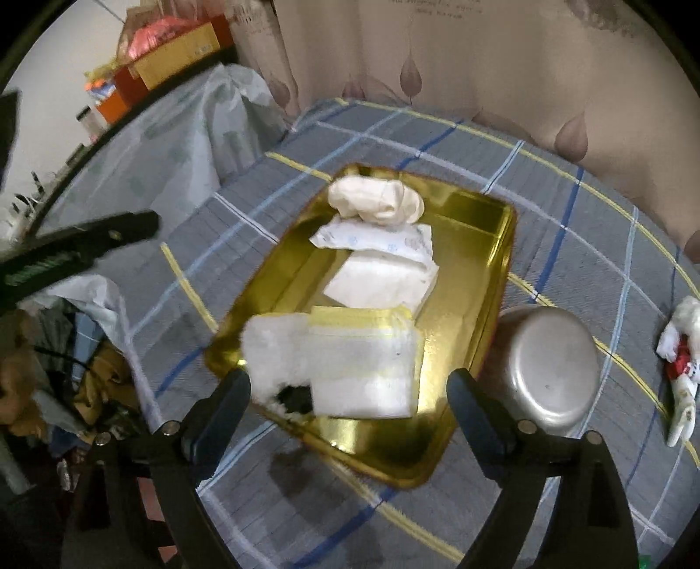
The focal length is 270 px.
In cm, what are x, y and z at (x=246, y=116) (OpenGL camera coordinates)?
(-30.2, 53.3, -62.2)

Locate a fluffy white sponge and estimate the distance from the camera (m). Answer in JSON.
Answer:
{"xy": [272, 345], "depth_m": 0.178}

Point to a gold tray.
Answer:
(476, 333)

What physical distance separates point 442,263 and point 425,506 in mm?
204

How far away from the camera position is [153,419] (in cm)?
20.3

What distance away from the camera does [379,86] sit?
40.8cm

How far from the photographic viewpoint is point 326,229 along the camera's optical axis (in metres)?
0.230

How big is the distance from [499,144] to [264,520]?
0.519 m

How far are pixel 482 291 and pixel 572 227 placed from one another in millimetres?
165

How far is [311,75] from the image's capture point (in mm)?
394

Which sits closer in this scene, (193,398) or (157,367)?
(193,398)

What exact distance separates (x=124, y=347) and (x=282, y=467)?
10.14 inches

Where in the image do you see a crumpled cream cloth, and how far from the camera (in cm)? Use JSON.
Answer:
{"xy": [376, 201], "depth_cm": 20.0}

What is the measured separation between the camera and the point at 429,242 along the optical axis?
22.8 centimetres

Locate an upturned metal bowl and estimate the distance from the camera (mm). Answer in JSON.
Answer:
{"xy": [546, 372], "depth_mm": 138}

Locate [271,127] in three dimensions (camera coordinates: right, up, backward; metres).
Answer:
(-0.249, 0.548, -0.720)

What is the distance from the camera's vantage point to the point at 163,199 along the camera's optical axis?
1.997ft

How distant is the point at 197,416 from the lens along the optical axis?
2.88 inches

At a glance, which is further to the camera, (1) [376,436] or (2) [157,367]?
(2) [157,367]

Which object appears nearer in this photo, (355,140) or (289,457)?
(289,457)

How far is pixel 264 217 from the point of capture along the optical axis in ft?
1.012
